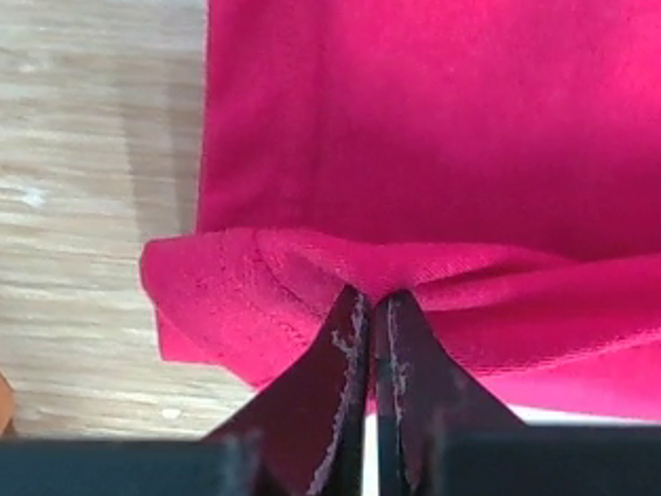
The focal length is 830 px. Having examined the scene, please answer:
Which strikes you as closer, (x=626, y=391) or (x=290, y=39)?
(x=290, y=39)

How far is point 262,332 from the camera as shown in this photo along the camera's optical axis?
169mm

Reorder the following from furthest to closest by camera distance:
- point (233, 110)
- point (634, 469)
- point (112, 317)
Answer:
1. point (112, 317)
2. point (233, 110)
3. point (634, 469)

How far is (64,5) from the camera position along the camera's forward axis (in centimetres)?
16.7

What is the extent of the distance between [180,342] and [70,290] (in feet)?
0.12

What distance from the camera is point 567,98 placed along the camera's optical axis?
0.512 ft

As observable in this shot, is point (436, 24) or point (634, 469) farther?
point (436, 24)

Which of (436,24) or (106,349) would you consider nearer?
(436,24)

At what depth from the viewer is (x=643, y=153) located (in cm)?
16.1

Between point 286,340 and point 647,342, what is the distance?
7.2 cm

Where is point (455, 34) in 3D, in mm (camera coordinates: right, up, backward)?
(24, 40, -154)

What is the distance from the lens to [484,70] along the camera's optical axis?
0.16m

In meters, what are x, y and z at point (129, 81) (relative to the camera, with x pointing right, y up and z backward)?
(-0.042, 0.035, -0.175)

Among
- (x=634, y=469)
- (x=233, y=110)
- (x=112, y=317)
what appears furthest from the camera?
(x=112, y=317)

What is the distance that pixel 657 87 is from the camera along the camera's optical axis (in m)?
0.15

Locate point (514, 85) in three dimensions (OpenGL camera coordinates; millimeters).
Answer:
(36, 31, -157)

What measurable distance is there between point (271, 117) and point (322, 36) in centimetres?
1.9

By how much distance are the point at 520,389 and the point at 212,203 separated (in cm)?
7.8

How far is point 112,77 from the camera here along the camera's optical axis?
0.17m

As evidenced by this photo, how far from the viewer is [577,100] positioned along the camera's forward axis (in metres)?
0.16

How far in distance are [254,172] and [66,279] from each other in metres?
0.07

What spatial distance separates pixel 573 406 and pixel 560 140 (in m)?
0.06

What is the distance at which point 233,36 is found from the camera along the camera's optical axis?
16.0 cm
